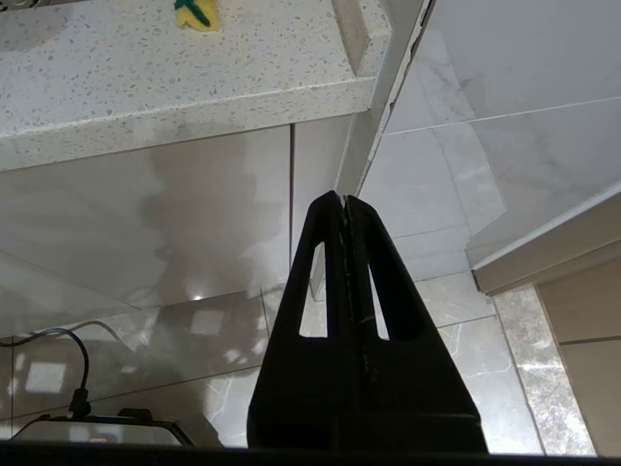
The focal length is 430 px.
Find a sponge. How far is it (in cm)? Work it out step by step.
Location: (190, 5)
Edge pixels: (174, 7), (216, 7)
Apparent size = 216 - 174 = 42 px
Real size ~ 2.8 cm
Distance from the camera = focal length * real size / apparent size = 430 * 2.8 / 42 = 28.7 cm
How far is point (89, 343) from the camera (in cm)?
101.4
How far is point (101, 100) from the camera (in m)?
0.281
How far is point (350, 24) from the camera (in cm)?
28.8
